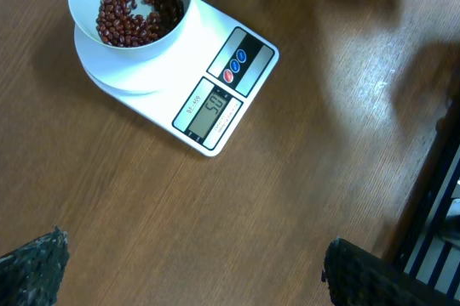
Operator: Forward distance along the tool axis, fingertips to the bowl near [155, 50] (millimetres)?
Robot: 219 mm.
Operator: Forward distance along the tool axis, fingertips to the display (millimetres)?
Robot: 229 mm.
Operator: Forward distance along the tool axis, fingertips to the scale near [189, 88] (millimetres)?
Robot: 242 mm.
Operator: Can you confirm the bowl lies to the right of the end effector?
Robot: No.
Operator: The gripper should point straight at the scale. How far must it move in each in-plane direction (millimetres)?
Robot: 12 mm left; 0 mm up.
